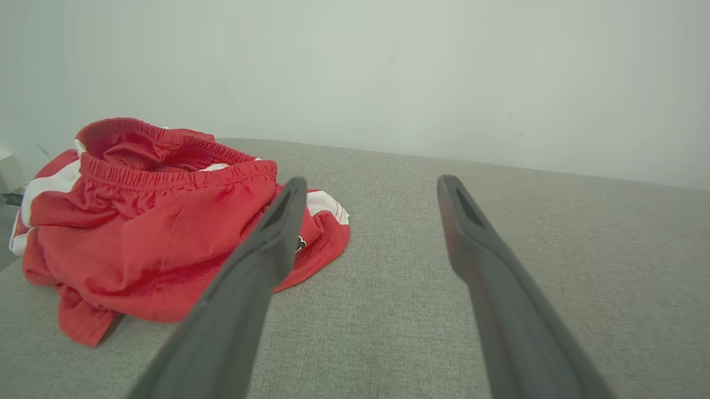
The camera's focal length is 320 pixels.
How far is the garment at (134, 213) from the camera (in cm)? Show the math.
Physical span ≈ 18.1 cm
Edge pixels: (59, 310), (199, 132)
Span in pixels = √((199 - 59)² + (310 - 132)²) = 226 px
Depth = focal length · physical span / span in pixels = 320 · 18.1 / 226 = 25.6 cm
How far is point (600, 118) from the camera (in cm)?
58.9
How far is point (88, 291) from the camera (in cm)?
19.4
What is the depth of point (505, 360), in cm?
6.1
